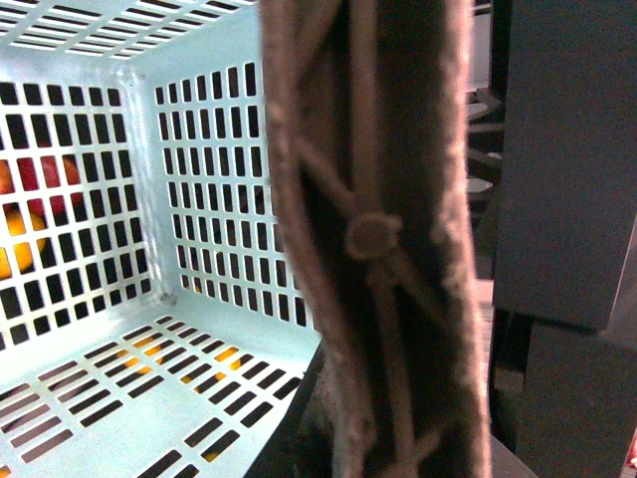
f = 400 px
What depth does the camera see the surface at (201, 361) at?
28.3 cm
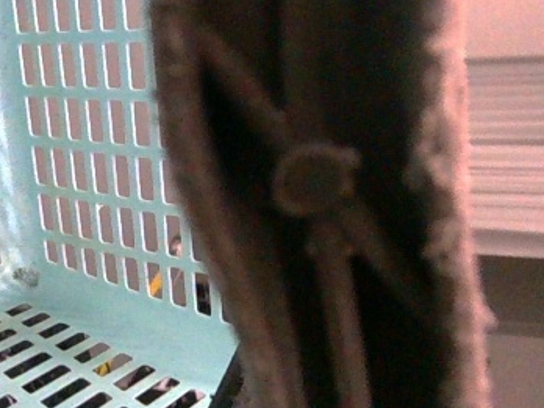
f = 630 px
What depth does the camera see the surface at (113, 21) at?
31.0 cm
